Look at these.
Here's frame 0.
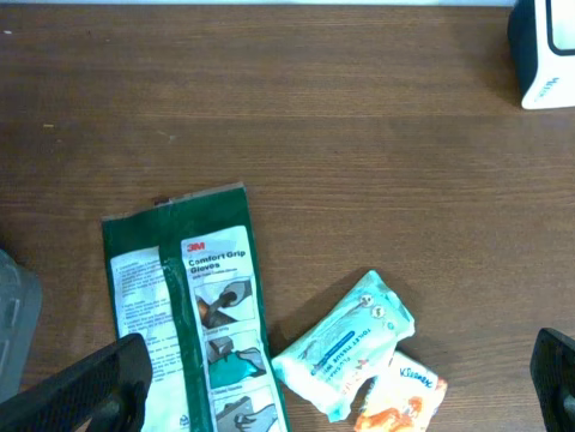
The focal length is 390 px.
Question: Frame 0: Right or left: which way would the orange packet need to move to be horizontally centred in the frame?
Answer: left

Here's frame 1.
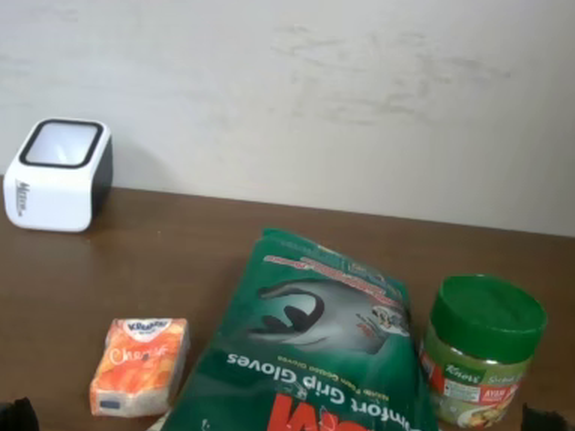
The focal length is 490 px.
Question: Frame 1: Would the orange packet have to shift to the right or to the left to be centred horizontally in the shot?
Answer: right

